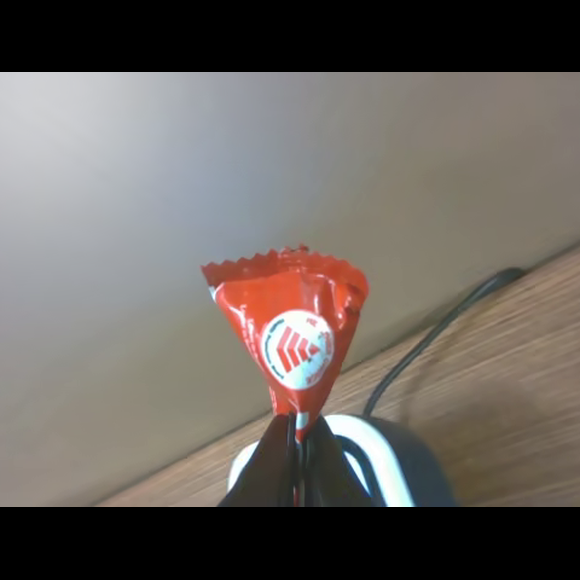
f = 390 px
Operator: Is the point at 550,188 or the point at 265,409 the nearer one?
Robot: point at 550,188
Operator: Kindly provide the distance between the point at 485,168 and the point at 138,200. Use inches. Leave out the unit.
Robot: 5.3
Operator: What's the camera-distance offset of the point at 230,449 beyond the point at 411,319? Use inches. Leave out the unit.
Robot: 3.4
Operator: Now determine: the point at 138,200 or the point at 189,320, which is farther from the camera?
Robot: point at 189,320
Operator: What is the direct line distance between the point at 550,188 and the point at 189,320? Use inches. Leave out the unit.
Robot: 7.1
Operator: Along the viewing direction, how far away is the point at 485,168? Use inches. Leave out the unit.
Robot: 6.1
